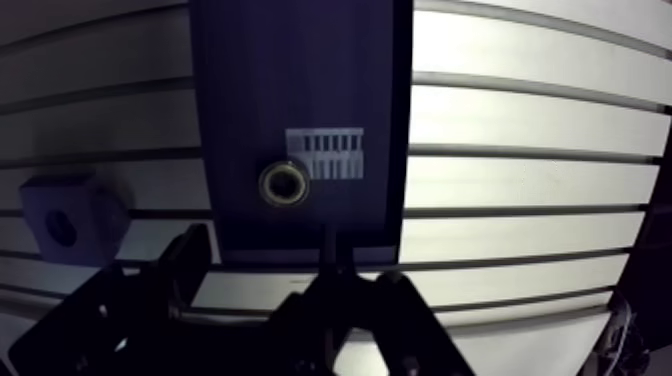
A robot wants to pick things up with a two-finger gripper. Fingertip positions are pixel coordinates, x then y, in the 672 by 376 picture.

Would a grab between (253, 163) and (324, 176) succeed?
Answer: No

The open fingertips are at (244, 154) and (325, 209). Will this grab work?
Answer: Yes

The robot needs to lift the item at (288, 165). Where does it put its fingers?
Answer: [[245, 171], [326, 192]]

